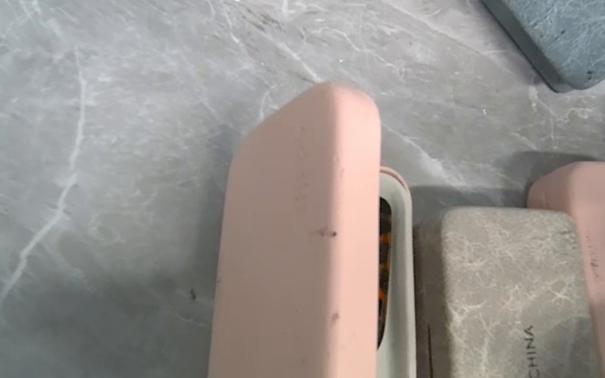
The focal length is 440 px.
The distance from the camera to the spot at (560, 63) exceeds that to the spot at (158, 212) by 3.6 centimetres.
In this image, the depth of the spot at (462, 157) is roughly 21.2 centimetres.
Measured in 3D, the distance from the spot at (207, 188) to the spot at (118, 273) is 4.4 centimetres.
The range from the camera to the spot at (118, 273) is 16.6 centimetres.
The depth of the spot at (563, 315) is 16.4 centimetres.
